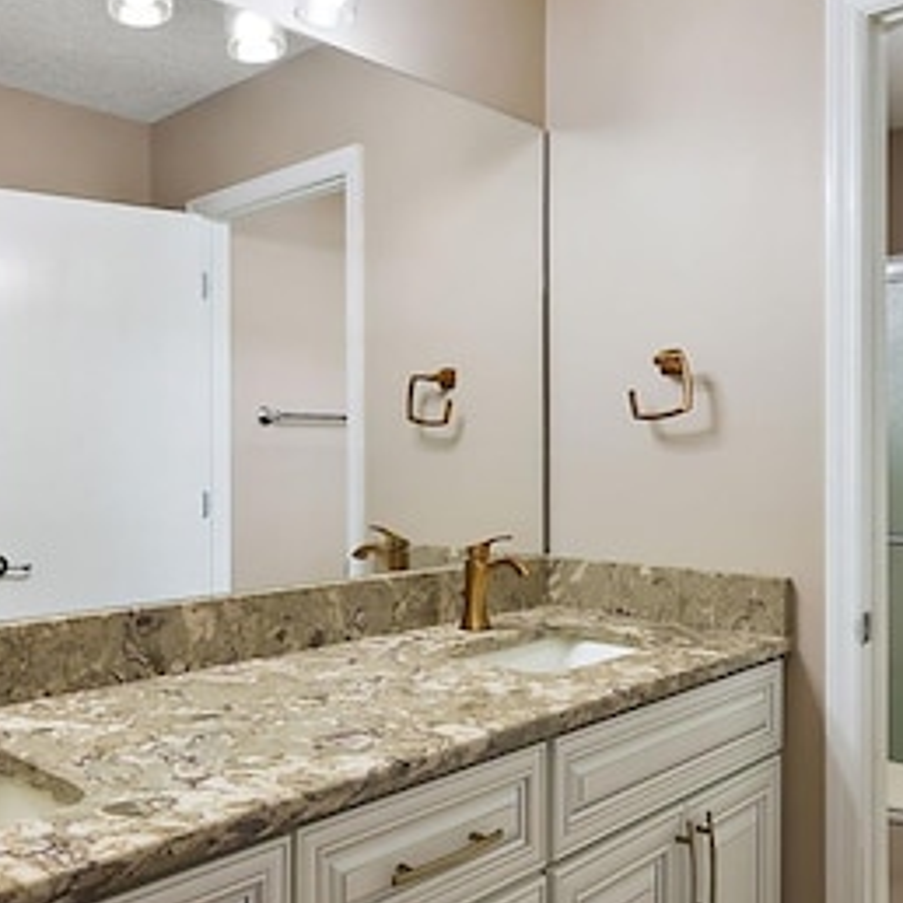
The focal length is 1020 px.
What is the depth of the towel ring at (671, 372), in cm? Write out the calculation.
Opposite edges: (663, 348), (663, 423)
Physical size ≈ 15.4 cm
Size in pixels = 423 - 348 = 75 px
Distance = focal length × physical size / size in pixels = 1020 × 15.4 / 75 = 209.4 cm
